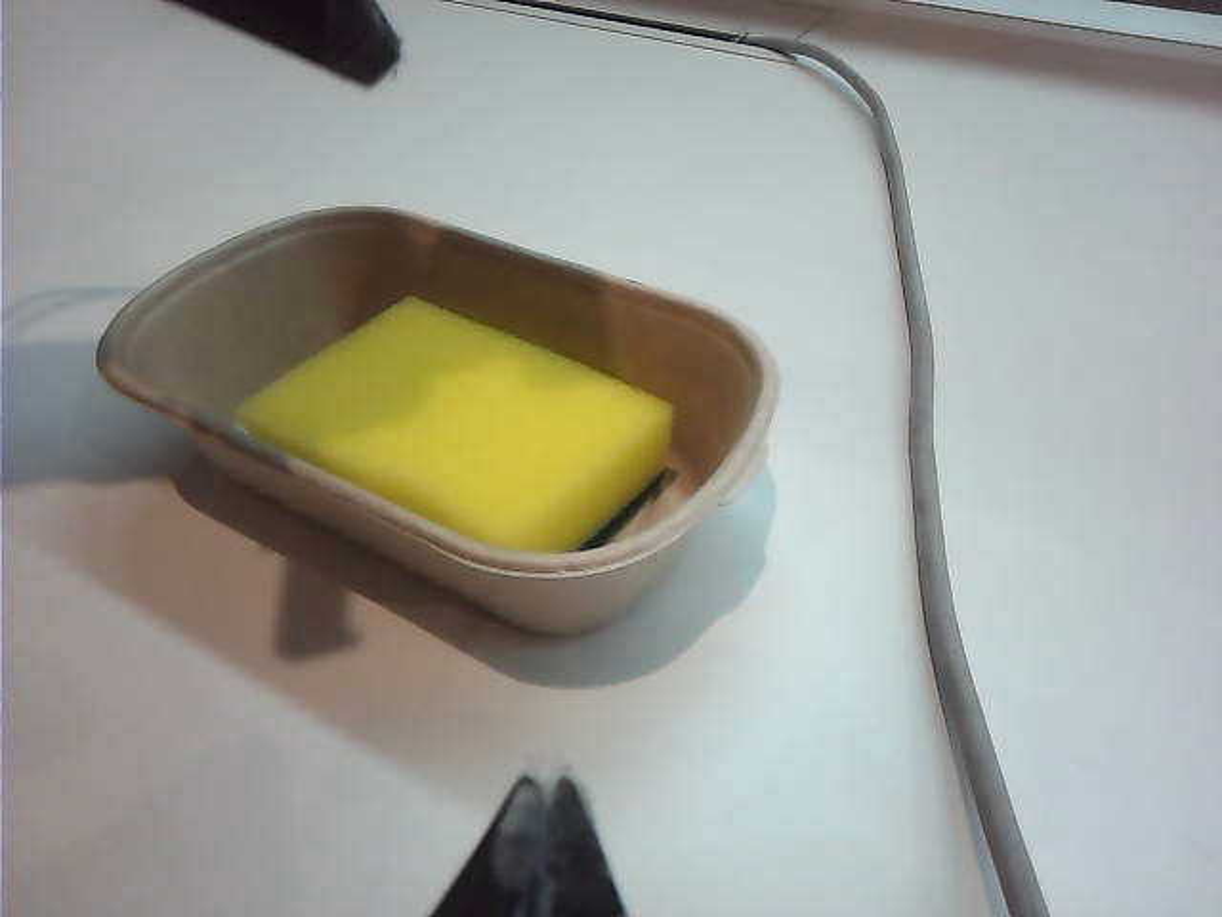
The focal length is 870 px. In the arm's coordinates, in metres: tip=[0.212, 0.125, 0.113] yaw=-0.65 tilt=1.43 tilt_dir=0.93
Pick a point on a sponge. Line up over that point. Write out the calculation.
Sponge: pixel (478, 428)
Where the gripper would land: below the picture
Error right in the picture ≈ -0.037 m
Error up in the picture ≈ 0.140 m
Picture right, in the arm's axes = (cos(yaw), sin(yaw)) = (cos(-0.65), sin(-0.65)) = (0.796, -0.605)
Picture up, in the arm's axes = (-sin(yaw), cos(yaw)) = (0.605, 0.796)
Move = error right · picture right + error up · picture up = -0.037 · (0.796, -0.605) + 0.140 · (0.605, 0.796) = (0.055, 0.134) m
New position = tip + move = (0.212, 0.125) + (0.055, 0.134) = (0.267, 0.259) m
Length of the move = √(0.055² + 0.134²) = 0.145 m
Lined up before moving (within 0.02 m)? 0.145 ≥ 0.02, so no
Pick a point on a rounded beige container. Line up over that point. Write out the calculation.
Rounded beige container: pixel (273, 295)
Where the gripper would land: below the picture
Error right in the picture ≈ -0.114 m
Error up in the picture ≈ 0.204 m
Picture right, in the arm's axes = (cos(yaw), sin(yaw)) = (cos(-0.65), sin(-0.65)) = (0.796, -0.605)
Picture up, in the arm's axes = (-sin(yaw), cos(yaw)) = (0.605, 0.796)
Move = error right · picture right + error up · picture up = -0.114 · (0.796, -0.605) + 0.204 · (0.605, 0.796) = (0.033, 0.231) m
New position = tip + move = (0.212, 0.125) + (0.033, 0.231) = (0.245, 0.356) m
Length of the move = √(0.033² + 0.231²) = 0.233 m
Lined up before moving (within 0.02 m)? 0.233 ≥ 0.02, so no
